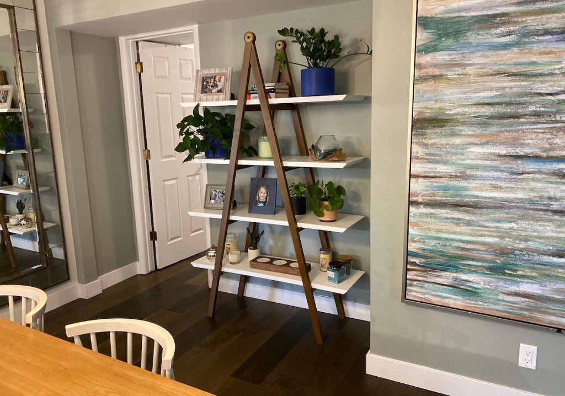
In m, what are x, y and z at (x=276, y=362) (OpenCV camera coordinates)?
(-0.04, 0.95, 2.55)

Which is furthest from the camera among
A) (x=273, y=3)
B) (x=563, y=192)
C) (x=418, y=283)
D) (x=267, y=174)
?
(x=267, y=174)

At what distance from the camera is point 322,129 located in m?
2.96

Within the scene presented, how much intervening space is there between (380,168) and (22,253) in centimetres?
261

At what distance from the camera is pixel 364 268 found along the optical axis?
2982mm

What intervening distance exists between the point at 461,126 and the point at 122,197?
2.94 meters

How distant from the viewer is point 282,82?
117 inches

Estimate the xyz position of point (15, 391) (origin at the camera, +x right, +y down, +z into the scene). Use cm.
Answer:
(-72, 52, 118)

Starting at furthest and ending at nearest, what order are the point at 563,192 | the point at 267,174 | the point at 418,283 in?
1. the point at 267,174
2. the point at 418,283
3. the point at 563,192

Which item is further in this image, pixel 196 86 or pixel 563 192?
pixel 196 86

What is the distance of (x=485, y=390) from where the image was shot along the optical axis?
82.4 inches

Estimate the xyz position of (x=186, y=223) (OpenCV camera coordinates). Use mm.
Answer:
(-956, 249, 4363)

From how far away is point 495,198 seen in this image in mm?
1914

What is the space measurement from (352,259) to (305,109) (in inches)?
41.6

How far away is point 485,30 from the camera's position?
71.8 inches

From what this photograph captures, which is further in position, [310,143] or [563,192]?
[310,143]

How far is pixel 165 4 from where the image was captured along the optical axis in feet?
8.92

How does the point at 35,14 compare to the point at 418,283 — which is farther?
the point at 35,14

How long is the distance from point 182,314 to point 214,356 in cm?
65

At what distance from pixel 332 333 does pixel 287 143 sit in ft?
4.34

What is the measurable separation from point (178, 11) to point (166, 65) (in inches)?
49.0

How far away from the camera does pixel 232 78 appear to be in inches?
127

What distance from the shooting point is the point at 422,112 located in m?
2.00
